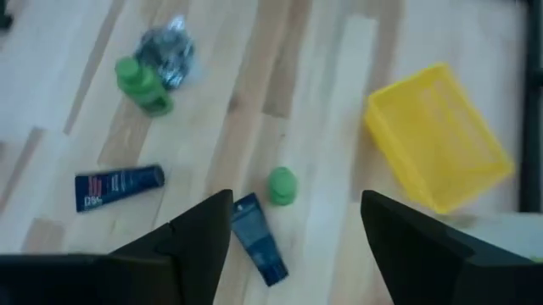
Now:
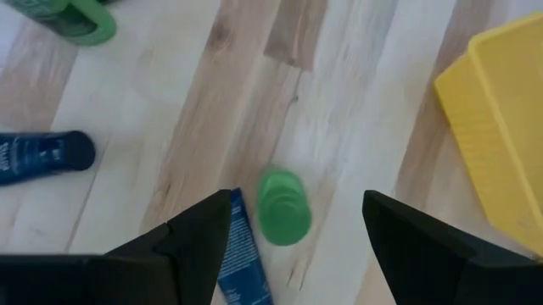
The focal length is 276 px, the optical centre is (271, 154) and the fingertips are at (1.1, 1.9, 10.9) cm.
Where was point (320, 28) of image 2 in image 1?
[292, 96]
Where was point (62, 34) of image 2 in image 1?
[149, 112]
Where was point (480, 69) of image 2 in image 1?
[376, 111]
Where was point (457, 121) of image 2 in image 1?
[381, 140]
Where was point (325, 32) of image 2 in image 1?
[296, 97]
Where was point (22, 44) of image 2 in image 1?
[119, 120]
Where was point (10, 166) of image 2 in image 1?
[120, 187]
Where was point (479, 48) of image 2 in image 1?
[376, 100]
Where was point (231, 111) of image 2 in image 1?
[245, 146]
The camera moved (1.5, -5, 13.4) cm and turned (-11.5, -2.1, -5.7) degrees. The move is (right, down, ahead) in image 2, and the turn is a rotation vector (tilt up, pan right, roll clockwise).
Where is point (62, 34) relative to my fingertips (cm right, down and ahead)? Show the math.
Same point in image 1: (149, 112)
Lens distortion: small
Without the rotation = (149, 112) rotated by (11.5, 2.1, 5.7) degrees = (162, 42)
Disparity in x = 162 - 62 = 100 px
Pixels from centre = 162 - 271 = -109 px
Depth = (focal length * move right - pixels from centre * move ahead) / disparity = (276 * 1.5 - (-109) * 13.4) / 100 = (414 - (-1460.6)) / 100 = 1874.6 / 100 = 18.7 cm
Right of the camera ≈ -14.4 cm
Down from the camera ≈ -8.3 cm
From the fingertips = (right, down, depth) - fingertips = (-14.4, -8.3, 18.7) - (1.1, 1.9, 10.9) = (-15.5, -10.2, 7.8) cm
Would the fingertips close on that exact spot? no
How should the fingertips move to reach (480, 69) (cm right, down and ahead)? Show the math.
Same point in image 1: (376, 111)
Lens distortion: small
Without the rotation = (376, 111) rotated by (11.5, 2.1, 5.7) degrees = (400, 63)
Disparity in x = 400 - 480 = -80 px
Pixels from centre = 400 - 271 = 129 px
Depth = (focal length * move right - pixels from centre * move ahead) / disparity = (276 * 1.5 - 129 * 13.4) / (-80) = (414 - 1728.6) / (-80) = -1314.6 / (-80) = 16.4 cm
Right of the camera ≈ 12.6 cm
Down from the camera ≈ -5.2 cm
From the fingertips = (right, down, depth) - fingertips = (12.6, -5.2, 16.4) - (1.1, 1.9, 10.9) = (11.5, -7.1, 5.5) cm
Would the fingertips close on that exact spot? no
